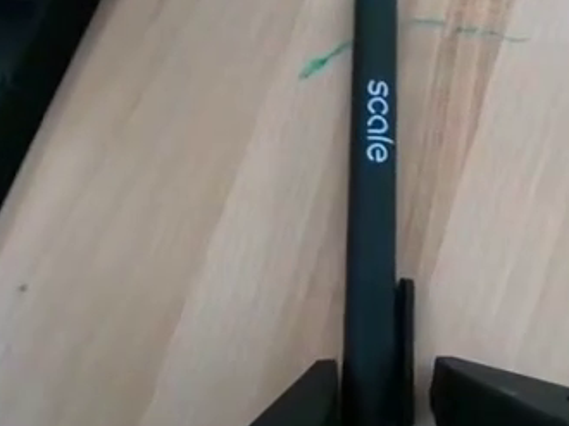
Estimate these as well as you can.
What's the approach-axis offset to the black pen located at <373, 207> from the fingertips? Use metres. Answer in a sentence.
The fingertips would draw even with the black pen located at <373, 207> after a forward move of 0.013 m.
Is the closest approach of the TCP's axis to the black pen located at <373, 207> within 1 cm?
no
